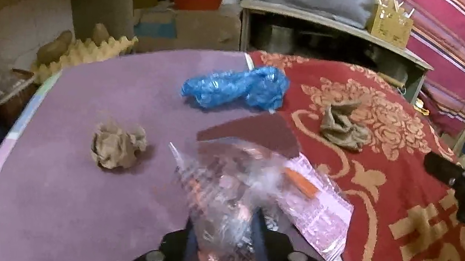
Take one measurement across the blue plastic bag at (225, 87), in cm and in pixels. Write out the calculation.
Physical span ~ 12.1 cm
Edge pixels: (181, 86), (288, 89)
Span in pixels = sqrt((288 - 181)**2 + (89 - 86)**2) = 107 px
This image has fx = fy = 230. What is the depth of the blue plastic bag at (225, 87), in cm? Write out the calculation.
Depth = focal length * physical span / span in pixels = 230 * 12.1 / 107 = 26.0 cm
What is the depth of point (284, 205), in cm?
14.7
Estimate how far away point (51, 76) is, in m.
0.321
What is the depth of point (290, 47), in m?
0.800
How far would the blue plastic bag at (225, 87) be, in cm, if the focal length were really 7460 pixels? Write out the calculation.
Depth = focal length * physical span / span in pixels = 7460 * 12.1 / 107 = 843.6 cm
